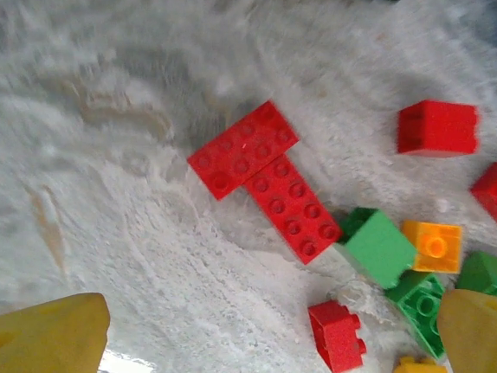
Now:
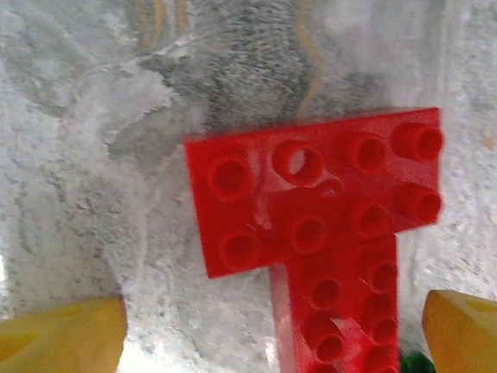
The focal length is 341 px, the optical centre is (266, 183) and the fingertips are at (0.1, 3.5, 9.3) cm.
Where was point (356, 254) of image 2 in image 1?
[271, 167]
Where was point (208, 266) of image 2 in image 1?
[214, 196]
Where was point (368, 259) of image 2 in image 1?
[277, 167]
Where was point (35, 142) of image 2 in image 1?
[141, 189]
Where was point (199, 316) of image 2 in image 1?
[232, 230]
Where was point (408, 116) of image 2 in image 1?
[257, 110]
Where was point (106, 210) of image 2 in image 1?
[175, 202]
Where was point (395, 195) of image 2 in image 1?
[271, 138]
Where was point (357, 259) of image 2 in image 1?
[272, 169]
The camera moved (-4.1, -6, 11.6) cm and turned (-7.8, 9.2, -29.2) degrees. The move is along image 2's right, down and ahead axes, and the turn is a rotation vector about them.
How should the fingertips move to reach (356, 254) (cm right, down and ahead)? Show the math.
In image 1: (271, 167)
Lens distortion: small
Without the rotation = (271, 167) rotated by (7.8, -9.2, 29.2) degrees = (237, 112)
Shift in y = 112 - 254 = -142 px
Pixels from centre = 112 - 183 = -71 px
Depth = (focal length * move down - pixels from centre * move ahead) / shift = (341 * (-6) - (-71) * 11.6) / (-142) = (-2046 - (-823.6)) / (-142) = -1222.4 / (-142) = 8.6 cm
Right of the camera = (x - centre x) * depth / focal length = (356 - 266) * 8.6 / 341 = 2.3 cm
Down from the camera = (y - centre y) * depth / focal length = (254 - 183) * 8.6 / 341 = 1.8 cm
From the fingertips = (right, down, depth) - fingertips = (2.3, 1.8, 8.6) - (0.1, 3.5, 9.3) = (2.2, -1.7, -0.7) cm
Between the fingers? maybe
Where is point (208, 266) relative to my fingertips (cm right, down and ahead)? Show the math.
In image 1: (214, 196)
Lens distortion: small
Without the rotation = (214, 196) rotated by (7.8, -9.2, 29.2) degrees = (170, 108)
Shift in y = 108 - 266 = -158 px
Pixels from centre = 108 - 183 = -75 px
Depth = (focal length * move down - pixels from centre * move ahead) / shift = (341 * (-6) - (-75) * 11.6) / (-158) = (-2046 - (-870)) / (-158) = -1176 / (-158) = 7.4 cm
Right of the camera = (x - centre x) * depth / focal length = (208 - 266) * 7.4 / 341 = -1.3 cm
Down from the camera = (y - centre y) * depth / focal length = (266 - 183) * 7.4 / 341 = 1.8 cm
From the fingertips = (right, down, depth) - fingertips = (-1.3, 1.8, 7.4) - (0.1, 3.5, 9.3) = (-1.4, -1.7, -1.9) cm
Between the fingers? no
